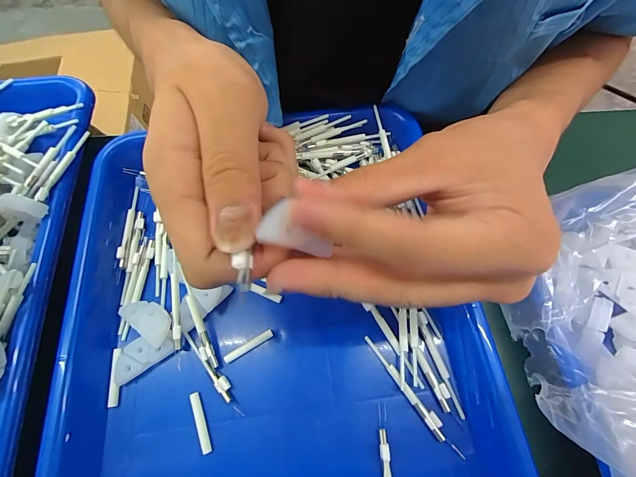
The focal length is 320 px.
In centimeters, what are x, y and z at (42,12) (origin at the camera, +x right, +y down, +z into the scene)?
(-122.9, -101.0, 141.7)

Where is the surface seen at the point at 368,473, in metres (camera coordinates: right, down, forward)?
(0.028, 0.131, 0.177)

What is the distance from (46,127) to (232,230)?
23.3cm

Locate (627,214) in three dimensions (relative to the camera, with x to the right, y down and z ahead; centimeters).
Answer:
(17.1, -1.3, 17.6)

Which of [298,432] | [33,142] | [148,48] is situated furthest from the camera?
[33,142]

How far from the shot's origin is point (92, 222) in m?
0.22

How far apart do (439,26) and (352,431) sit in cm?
23.2

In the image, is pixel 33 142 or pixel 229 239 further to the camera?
pixel 33 142

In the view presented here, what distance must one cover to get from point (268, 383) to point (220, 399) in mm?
30

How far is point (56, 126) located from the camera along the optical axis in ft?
0.80

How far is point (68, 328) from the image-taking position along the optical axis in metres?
0.19

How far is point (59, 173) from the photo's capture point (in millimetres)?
223

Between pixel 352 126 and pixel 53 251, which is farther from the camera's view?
pixel 352 126

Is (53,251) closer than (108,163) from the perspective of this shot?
Yes

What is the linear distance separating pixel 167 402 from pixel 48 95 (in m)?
0.26

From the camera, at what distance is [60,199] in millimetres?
221

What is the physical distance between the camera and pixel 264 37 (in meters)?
0.19

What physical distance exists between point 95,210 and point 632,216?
13.11 inches

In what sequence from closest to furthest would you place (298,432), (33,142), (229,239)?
(229,239), (298,432), (33,142)

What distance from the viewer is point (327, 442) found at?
0.19 meters

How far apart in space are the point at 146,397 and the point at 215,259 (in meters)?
0.14

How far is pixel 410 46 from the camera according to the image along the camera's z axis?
19.3 cm

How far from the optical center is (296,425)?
0.627ft
